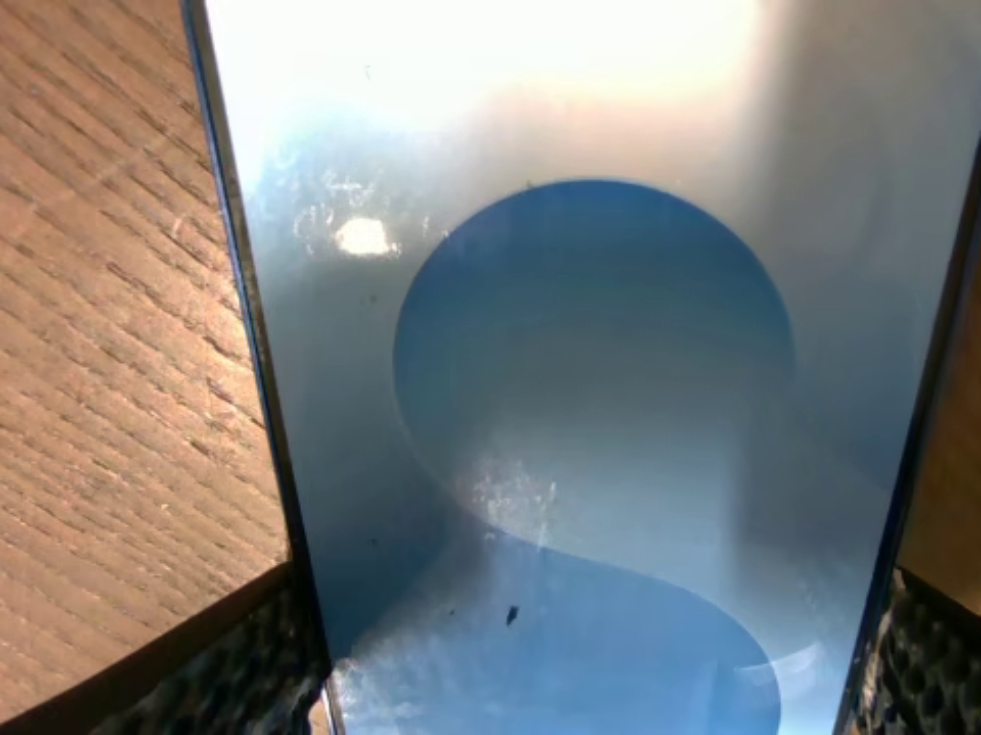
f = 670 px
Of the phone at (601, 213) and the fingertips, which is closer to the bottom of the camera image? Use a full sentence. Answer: The fingertips are closer to the bottom edge than the phone at (601, 213).
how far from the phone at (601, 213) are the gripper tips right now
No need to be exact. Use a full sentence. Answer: From the end effector fingertips to the phone at (601, 213) it is 6 centimetres.
